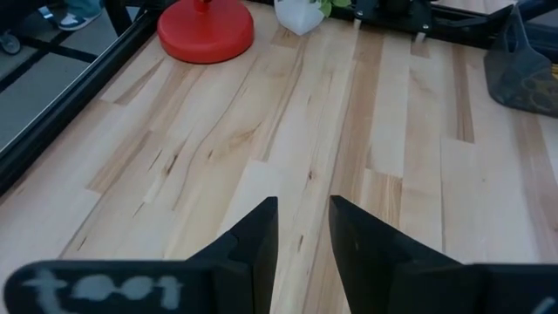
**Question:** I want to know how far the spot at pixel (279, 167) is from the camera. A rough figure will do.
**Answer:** Somewhere near 33 centimetres.

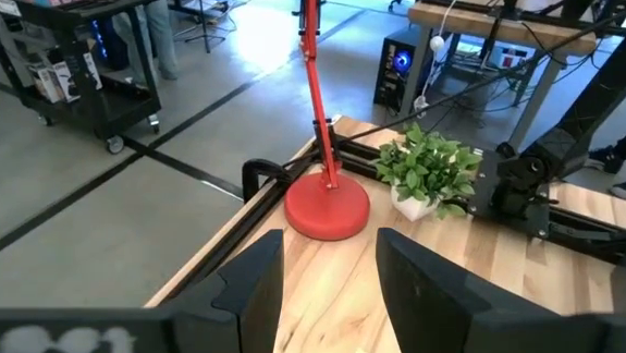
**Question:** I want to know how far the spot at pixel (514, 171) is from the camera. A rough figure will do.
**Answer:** Somewhere near 57 centimetres.

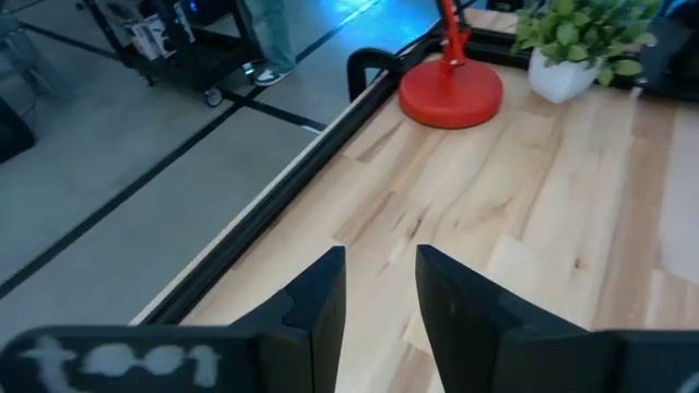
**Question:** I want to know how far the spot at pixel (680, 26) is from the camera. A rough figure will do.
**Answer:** Somewhere near 53 centimetres.

